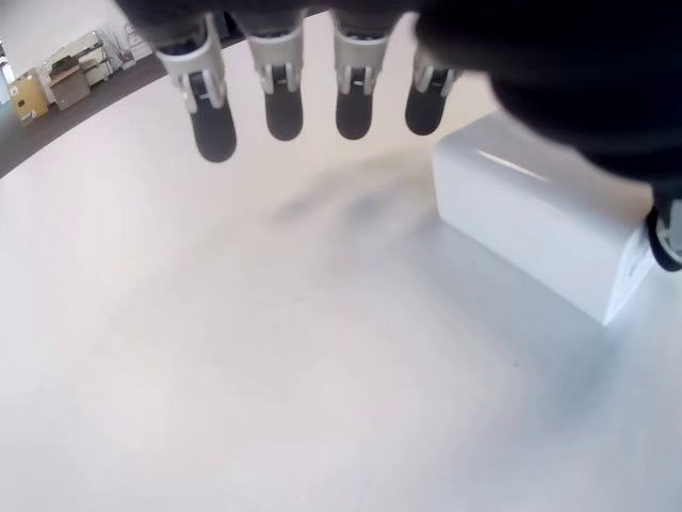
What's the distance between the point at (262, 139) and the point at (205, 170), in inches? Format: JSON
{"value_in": 1.3}
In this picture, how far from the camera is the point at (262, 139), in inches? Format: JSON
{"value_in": 8.6}
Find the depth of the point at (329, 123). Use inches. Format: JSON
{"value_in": 8.5}
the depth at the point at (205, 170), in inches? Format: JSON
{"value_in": 8.2}
